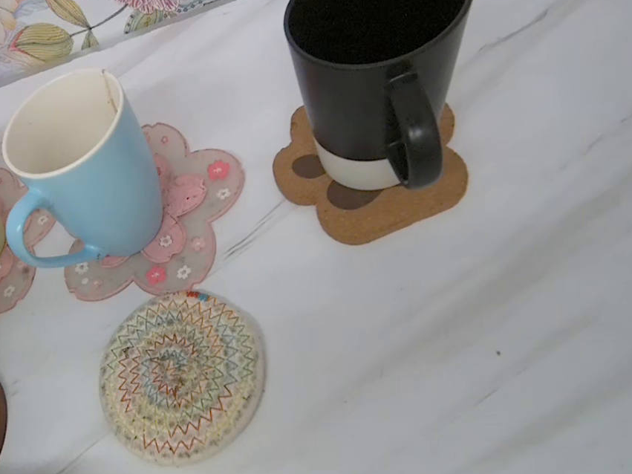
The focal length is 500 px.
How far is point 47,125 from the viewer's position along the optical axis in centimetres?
30.1

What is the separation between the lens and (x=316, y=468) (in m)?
0.266

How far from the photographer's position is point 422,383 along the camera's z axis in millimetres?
287

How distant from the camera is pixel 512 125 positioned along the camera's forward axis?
0.370 meters

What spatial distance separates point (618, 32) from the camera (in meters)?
0.399

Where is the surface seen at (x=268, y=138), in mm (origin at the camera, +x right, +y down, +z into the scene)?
(-39, -70, 392)

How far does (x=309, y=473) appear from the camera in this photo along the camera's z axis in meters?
0.265

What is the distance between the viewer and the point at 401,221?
33.5 centimetres

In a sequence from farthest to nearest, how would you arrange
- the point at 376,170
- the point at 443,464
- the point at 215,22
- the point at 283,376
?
the point at 215,22, the point at 376,170, the point at 283,376, the point at 443,464

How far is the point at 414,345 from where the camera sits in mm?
298

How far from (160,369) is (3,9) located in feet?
1.412

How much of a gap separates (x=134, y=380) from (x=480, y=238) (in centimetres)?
21.8

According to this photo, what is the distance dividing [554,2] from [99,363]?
391 millimetres

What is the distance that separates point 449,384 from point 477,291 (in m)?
0.053

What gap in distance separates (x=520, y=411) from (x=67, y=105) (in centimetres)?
30.3

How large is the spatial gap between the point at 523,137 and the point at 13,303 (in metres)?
0.362

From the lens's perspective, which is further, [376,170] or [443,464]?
[376,170]

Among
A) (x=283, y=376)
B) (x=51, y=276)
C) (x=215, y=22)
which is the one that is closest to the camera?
(x=283, y=376)

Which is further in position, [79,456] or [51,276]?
[51,276]

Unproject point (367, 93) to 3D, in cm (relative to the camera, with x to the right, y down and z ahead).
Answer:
(2.1, -6.6, 27.3)

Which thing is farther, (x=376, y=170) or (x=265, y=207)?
(x=265, y=207)

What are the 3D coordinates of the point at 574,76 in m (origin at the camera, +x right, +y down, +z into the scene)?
(0.150, -0.091, 0.384)

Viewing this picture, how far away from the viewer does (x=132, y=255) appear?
1.140 feet
